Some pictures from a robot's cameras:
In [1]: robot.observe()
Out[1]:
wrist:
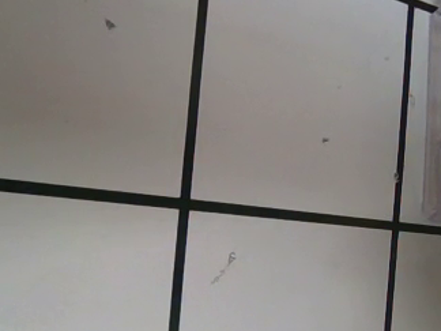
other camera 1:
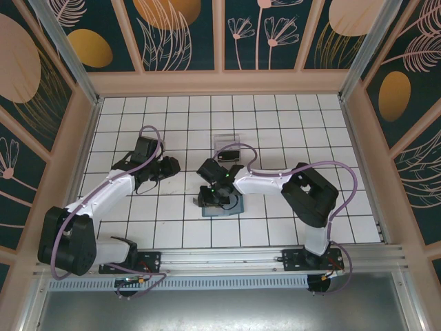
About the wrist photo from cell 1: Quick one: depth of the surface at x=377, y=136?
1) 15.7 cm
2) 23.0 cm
2)

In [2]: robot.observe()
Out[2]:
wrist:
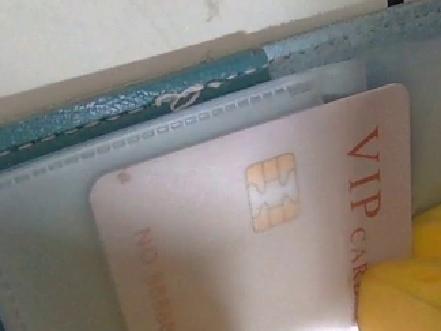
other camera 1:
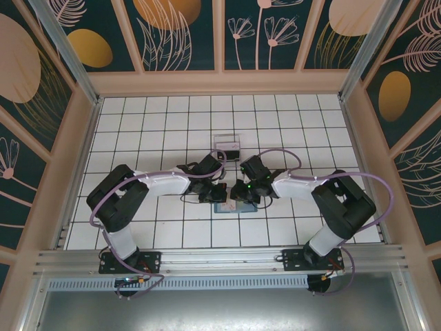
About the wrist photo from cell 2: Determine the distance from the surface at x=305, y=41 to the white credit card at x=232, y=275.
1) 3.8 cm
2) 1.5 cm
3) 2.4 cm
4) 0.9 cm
1)

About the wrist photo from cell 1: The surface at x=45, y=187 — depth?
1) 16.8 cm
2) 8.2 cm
1)

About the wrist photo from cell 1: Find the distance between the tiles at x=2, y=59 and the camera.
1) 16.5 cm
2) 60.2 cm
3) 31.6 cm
1)

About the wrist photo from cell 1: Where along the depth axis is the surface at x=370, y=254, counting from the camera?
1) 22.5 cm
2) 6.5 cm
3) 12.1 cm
1)

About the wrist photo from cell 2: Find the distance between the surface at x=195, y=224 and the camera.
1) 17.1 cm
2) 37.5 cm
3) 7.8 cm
3)

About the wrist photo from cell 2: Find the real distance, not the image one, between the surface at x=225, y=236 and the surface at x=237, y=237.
0.2 cm

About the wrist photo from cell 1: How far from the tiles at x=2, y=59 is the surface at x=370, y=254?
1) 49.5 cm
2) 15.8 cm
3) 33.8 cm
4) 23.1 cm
2)

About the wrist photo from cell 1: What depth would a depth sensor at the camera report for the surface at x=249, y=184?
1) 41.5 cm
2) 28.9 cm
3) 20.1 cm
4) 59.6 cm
3)

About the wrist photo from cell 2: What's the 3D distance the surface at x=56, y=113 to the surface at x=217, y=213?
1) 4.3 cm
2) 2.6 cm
2)

